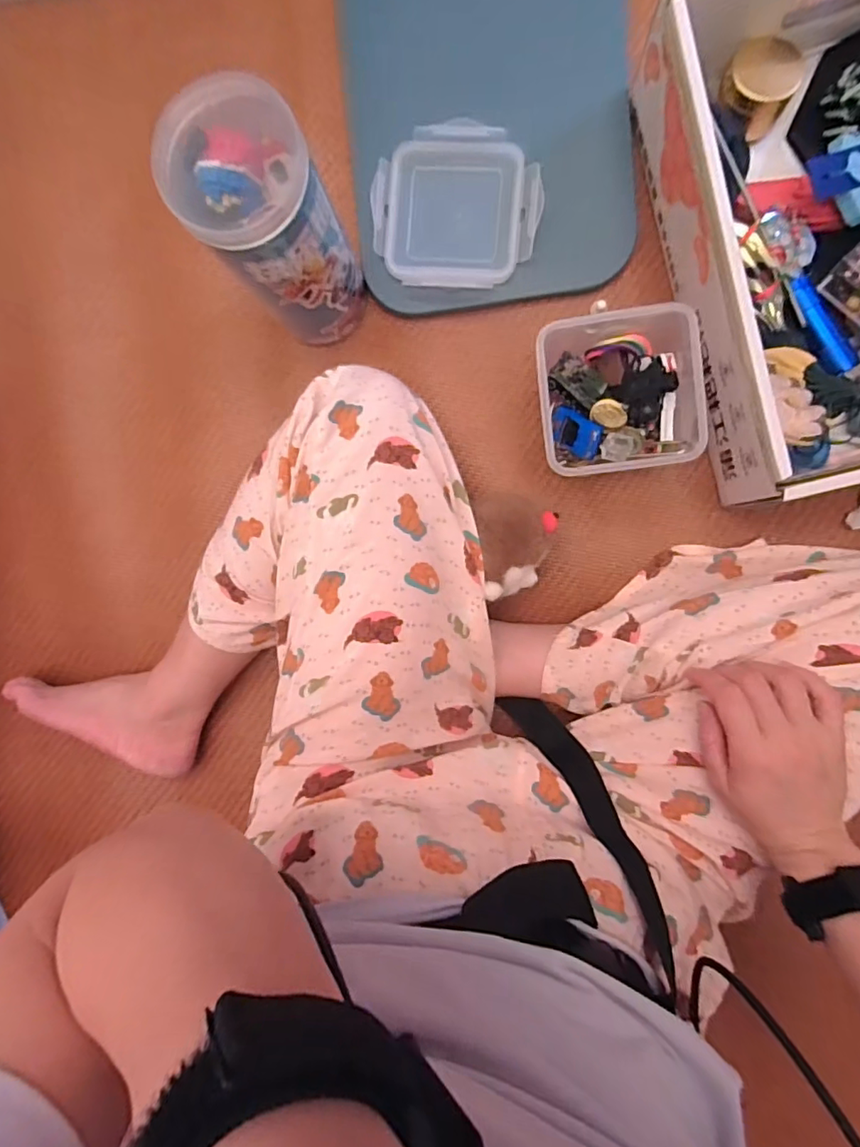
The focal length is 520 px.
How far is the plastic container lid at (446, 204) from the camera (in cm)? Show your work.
Edge pixels: (369, 204), (544, 204)
Physical size ≈ 16.3 cm
Size in pixels = 544 - 369 = 175 px
Depth = focal length · physical size / size in pixels = 520 · 16.3 / 175 = 48.4 cm
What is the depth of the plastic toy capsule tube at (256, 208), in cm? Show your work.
Edge pixels: (191, 83), (322, 345)
Physical size ≈ 23.5 cm
Size in pixels = √((322 - 191)² + (345 - 83)²) = 293 px
Depth = focal length · physical size / size in pixels = 520 · 23.5 / 293 = 41.7 cm
